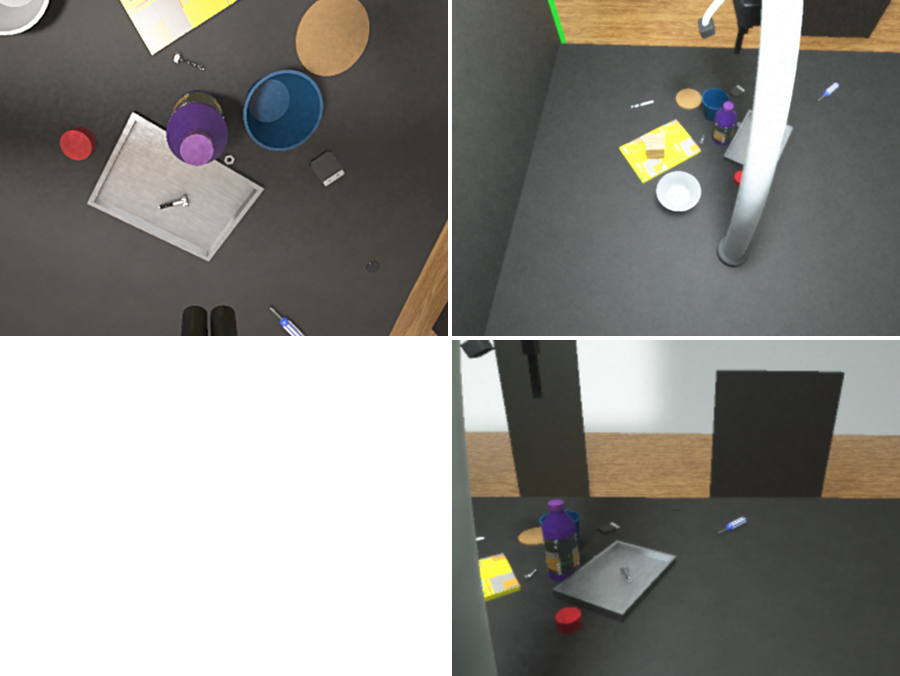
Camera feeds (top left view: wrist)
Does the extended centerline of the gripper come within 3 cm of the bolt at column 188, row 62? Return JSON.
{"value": false}
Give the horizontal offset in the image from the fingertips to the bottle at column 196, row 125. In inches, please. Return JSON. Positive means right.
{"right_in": -0.4}
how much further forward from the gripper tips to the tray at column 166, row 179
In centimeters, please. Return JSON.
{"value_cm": 35.5}
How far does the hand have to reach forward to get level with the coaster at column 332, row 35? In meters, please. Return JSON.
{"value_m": 0.360}
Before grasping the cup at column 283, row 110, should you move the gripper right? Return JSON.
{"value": true}
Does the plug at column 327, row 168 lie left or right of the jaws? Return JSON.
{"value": "right"}
